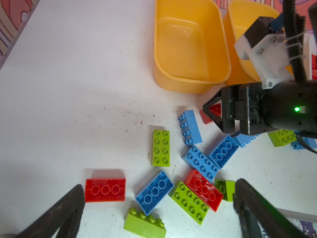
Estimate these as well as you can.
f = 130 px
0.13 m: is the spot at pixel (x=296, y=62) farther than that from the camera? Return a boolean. True
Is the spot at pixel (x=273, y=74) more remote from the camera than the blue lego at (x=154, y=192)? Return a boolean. False
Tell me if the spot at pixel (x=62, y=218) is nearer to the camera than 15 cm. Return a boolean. True
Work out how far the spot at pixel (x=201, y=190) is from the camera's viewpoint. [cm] Maybe 24.7 cm.
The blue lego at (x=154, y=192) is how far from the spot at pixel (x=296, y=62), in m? My estimate is 0.255 m.
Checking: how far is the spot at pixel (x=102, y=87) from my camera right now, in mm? Its depth is about 284 mm.
